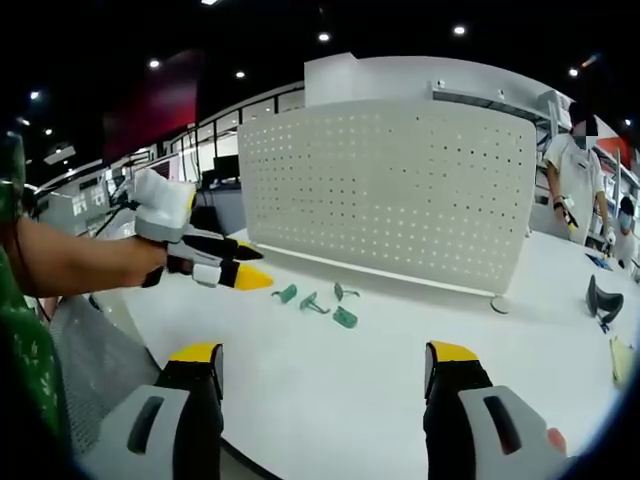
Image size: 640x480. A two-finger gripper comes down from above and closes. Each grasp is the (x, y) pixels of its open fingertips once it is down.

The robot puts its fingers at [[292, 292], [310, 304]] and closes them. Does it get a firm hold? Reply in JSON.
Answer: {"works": false, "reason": "blocked"}

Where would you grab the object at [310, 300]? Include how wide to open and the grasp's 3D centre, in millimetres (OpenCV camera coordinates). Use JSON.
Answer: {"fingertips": [[298, 297], [319, 307]], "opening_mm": 52, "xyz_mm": [-27, 101, 380]}

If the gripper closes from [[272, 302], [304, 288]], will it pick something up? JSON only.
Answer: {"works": true}

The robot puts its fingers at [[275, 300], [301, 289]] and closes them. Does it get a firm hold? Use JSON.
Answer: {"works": true}

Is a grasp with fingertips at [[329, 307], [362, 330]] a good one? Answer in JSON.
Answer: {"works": true}

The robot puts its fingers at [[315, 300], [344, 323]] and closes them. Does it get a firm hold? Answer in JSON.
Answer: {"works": false, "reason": "finger_hits_object"}

